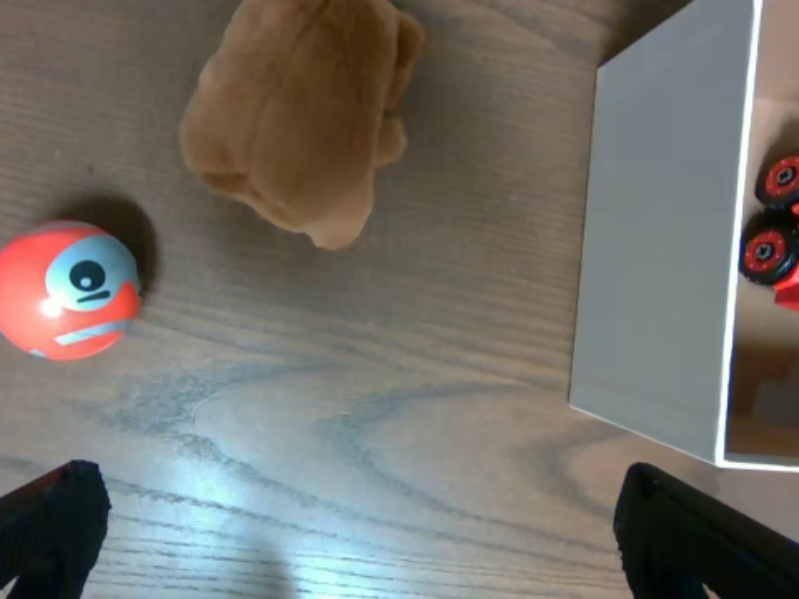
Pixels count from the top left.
Prompt: Suppose a haze effect is added that grows stronger toward the bottom of the picture; which of the brown plush toy @ (x=292, y=130) or the round red-and-blue toy @ (x=62, y=273) looks hazier?
Response: The round red-and-blue toy

Prompt: If this picture were rotated 180 degrees, would the round red-and-blue toy @ (x=62, y=273) end up to the left or right of the brown plush toy @ (x=292, y=130)?
Response: Right

Prompt: If I nudge the round red-and-blue toy @ (x=62, y=273) horizontally to increase its separation from the gripper, does it move left or right?
Response: Left

